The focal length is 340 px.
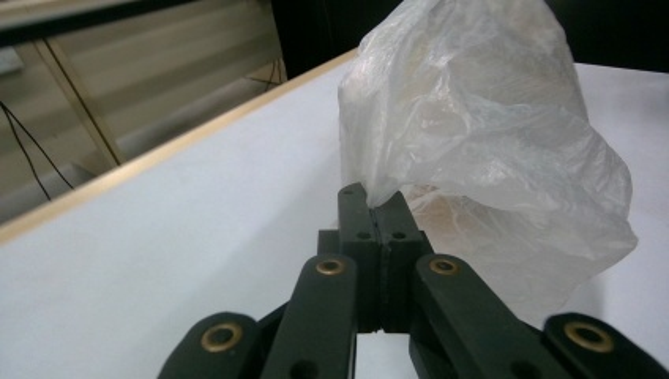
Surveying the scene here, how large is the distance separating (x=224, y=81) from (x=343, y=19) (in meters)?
0.863

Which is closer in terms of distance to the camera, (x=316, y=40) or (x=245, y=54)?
(x=316, y=40)

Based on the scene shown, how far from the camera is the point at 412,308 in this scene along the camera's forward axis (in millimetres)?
78

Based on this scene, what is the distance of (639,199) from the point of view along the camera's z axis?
0.990 feet

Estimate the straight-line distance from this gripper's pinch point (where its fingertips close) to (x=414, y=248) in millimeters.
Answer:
35

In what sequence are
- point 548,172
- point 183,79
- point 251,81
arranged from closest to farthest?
point 548,172 < point 183,79 < point 251,81

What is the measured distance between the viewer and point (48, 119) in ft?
3.829

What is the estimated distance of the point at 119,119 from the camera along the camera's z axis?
1366 millimetres

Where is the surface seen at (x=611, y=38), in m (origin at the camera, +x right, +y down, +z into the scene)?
(0.428, -0.234, 0.526)

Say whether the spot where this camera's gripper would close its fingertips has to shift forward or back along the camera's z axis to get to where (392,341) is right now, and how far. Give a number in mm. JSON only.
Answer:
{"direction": "forward", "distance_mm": 111}

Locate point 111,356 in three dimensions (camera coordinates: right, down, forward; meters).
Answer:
(-0.152, 0.113, 0.231)

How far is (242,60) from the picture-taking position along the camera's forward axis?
69.51 inches

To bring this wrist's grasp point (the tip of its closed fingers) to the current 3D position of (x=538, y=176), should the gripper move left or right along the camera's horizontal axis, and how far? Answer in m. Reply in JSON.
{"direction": "right", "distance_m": 0.050}

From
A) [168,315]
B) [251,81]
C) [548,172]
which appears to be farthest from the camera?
[251,81]

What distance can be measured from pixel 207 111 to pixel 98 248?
1.719 meters

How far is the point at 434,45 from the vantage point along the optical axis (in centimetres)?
11.6

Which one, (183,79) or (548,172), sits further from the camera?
(183,79)

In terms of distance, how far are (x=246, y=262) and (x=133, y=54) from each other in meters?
1.399

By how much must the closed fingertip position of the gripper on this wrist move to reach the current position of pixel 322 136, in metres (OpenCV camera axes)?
(-0.025, -0.074, 0.314)

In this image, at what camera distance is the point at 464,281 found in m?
0.068

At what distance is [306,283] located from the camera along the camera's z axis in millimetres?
68

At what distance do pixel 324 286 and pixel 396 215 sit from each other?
0.034 meters

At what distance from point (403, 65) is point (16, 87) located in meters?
1.433

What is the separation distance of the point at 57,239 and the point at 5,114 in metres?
1.103

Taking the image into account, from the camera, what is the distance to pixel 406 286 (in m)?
0.081

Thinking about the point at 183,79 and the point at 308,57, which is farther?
the point at 183,79

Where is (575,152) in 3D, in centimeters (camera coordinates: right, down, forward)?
(8.2, -1.3, 11.6)
